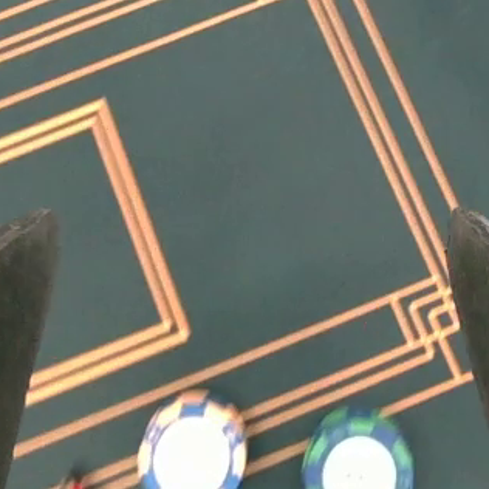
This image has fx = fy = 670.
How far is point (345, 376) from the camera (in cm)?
26.8
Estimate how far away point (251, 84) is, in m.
0.293
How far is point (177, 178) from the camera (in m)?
0.286
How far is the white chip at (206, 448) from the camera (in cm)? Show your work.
Physical size ~ 4.1 cm
Edges: (140, 448), (248, 448)
Apparent size = 248 - 140 = 108 px
Depth = focal length * physical size / apparent size = 670 * 4.1 / 108 = 25.4 cm
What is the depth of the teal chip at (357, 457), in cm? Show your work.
Physical size ~ 4.1 cm
Edges: (304, 457), (413, 457)
Apparent size = 413 - 304 = 109 px
Depth = focal length * physical size / apparent size = 670 * 4.1 / 109 = 25.2 cm
